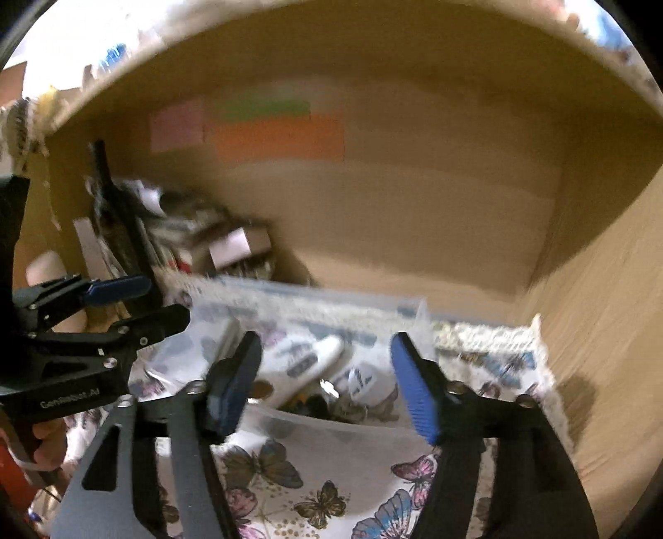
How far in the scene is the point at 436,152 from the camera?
0.902 ft

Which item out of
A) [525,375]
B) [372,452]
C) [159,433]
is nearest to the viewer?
[159,433]

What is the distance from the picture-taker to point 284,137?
1.041 feet

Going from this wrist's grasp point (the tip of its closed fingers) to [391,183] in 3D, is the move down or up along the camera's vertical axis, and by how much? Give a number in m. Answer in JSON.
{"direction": "up", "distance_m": 0.158}

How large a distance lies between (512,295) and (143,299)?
1.925ft

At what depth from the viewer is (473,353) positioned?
0.933 feet

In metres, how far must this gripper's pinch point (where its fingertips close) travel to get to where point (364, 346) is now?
0.19

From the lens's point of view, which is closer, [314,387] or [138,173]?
[314,387]

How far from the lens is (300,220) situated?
1.249 feet

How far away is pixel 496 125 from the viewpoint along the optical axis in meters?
0.23

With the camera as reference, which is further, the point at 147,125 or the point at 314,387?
the point at 147,125

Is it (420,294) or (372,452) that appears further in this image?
(420,294)

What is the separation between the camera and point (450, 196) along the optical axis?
11.74 inches

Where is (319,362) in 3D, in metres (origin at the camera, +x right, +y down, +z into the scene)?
(-0.006, 0.094, 0.265)

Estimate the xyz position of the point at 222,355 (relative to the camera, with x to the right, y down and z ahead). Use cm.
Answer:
(-12.8, 10.0, 28.9)

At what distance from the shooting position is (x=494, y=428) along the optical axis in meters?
0.06

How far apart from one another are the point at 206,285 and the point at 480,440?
37.0 centimetres

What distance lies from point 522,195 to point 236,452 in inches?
17.73

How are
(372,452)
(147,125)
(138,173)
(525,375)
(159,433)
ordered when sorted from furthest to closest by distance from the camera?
(138,173) > (147,125) > (525,375) > (372,452) > (159,433)

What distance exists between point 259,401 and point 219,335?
0.472 ft

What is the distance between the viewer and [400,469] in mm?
177

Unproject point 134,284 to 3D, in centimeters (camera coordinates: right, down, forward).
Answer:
(-14.9, 0.7, 16.0)

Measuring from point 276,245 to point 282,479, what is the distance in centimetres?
33.6

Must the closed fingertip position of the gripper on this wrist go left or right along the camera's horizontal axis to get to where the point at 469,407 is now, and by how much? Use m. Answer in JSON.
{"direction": "right", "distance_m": 0.045}

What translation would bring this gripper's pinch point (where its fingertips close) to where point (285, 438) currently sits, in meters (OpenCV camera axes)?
(-0.039, 0.118, 0.077)

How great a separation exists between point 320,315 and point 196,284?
0.19m

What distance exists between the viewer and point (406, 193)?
0.32m
